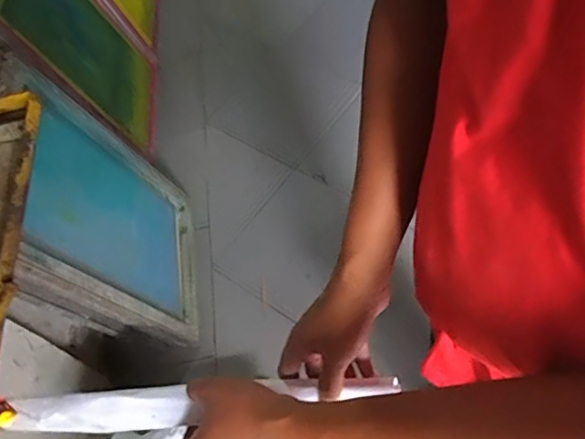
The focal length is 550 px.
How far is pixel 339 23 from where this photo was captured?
6.551 ft

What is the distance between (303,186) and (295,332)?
1.202m

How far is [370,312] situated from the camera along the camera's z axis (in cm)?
45.2

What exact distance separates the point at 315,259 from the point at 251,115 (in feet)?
1.821

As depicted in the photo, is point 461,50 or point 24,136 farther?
point 24,136

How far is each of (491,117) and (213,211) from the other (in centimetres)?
151.6

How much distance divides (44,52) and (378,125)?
4.304 ft

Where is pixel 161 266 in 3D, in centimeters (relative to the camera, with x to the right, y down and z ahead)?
(-35.3, 12.7, 152.7)

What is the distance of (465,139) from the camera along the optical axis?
12.12 inches

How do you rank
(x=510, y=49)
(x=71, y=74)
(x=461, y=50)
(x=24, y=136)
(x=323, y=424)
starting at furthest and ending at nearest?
(x=71, y=74), (x=24, y=136), (x=323, y=424), (x=461, y=50), (x=510, y=49)

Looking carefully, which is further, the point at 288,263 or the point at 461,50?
the point at 288,263

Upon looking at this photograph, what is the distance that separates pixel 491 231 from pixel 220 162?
5.346 ft

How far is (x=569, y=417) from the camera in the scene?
0.902ft

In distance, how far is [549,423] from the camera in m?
0.279

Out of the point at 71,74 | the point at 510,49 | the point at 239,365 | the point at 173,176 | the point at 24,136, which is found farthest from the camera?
the point at 173,176

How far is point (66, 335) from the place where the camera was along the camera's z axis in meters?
1.365

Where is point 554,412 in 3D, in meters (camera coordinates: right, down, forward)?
(0.140, 0.102, 0.284)

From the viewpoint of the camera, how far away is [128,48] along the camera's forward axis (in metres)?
1.893

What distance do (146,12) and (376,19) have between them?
185.9cm

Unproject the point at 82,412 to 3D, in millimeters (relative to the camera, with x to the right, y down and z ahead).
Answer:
(-190, 176, 520)

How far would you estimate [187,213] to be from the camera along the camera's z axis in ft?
5.501

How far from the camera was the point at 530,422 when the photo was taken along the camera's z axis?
11.32 inches

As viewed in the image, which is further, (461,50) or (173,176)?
(173,176)
